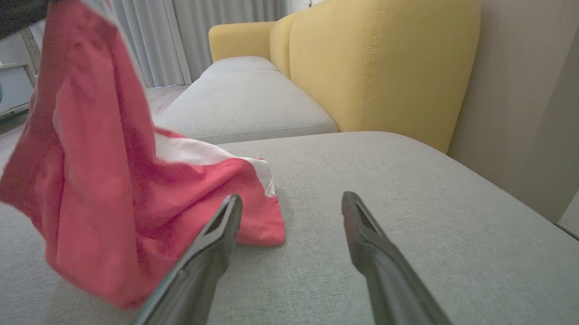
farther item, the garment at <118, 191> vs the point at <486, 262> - the point at <486, 262>
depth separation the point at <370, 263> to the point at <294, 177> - 27 cm
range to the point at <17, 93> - 212 cm
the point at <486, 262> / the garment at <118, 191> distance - 30 cm
